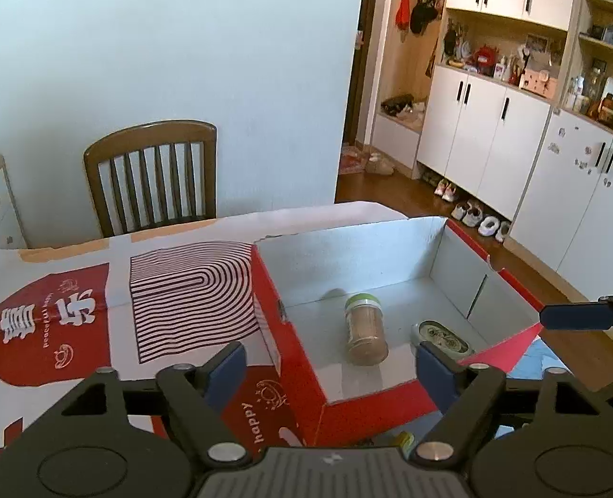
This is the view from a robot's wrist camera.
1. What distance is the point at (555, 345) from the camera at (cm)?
Approximately 141cm.
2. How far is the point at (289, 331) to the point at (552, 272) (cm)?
Approximately 208cm.
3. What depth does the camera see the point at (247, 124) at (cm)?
Approximately 121cm.
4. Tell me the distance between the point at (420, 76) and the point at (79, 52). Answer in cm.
Approximately 273cm.
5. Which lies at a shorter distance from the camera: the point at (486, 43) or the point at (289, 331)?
The point at (289, 331).
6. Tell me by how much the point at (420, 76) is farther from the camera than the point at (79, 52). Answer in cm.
Approximately 194cm.
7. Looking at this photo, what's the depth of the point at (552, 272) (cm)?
Approximately 176cm.
